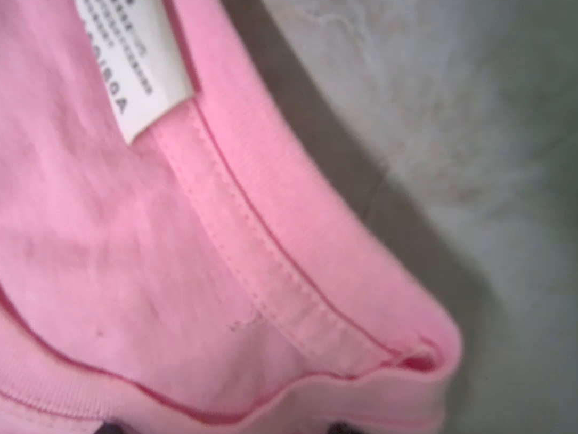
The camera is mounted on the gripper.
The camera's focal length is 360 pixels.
Check: the spot at pixel (163, 394) nearer than 30 millimeters to camera?
no
Nearer to camera: the spot at pixel (34, 74), or the spot at pixel (555, 423)?
the spot at pixel (34, 74)
what is distance of the spot at pixel (437, 149) to the camera
Roughly is fine.
roughly 84 millimeters
What's the length of the vector from the spot at pixel (34, 74) to the spot at pixel (62, 165)? Roughly is fine.
roughly 18 millimeters
I need the actual distance from the spot at pixel (450, 40) to the spot at pixel (163, 394), not the on-screen one. Roughly is fine.
roughly 96 millimeters
Given 40 millimeters, is the spot at pixel (62, 165) nearer the camera than that?
no
What depth does the camera see the spot at pixel (236, 376) at? Roughly is fine.
roughly 83 millimeters
what is distance of the spot at pixel (450, 40) to the camera
Roughly is fine.
roughly 81 millimeters
